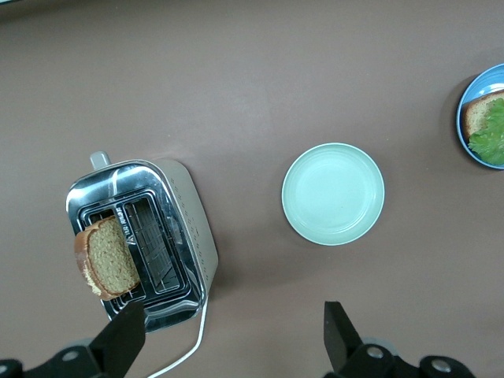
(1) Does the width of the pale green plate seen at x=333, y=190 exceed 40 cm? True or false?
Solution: false
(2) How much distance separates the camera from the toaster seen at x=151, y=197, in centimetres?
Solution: 42.3 cm
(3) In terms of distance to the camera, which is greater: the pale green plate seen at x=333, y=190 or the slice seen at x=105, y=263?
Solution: the pale green plate
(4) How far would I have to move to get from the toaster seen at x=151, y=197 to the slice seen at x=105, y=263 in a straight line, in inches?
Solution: 4.2 in
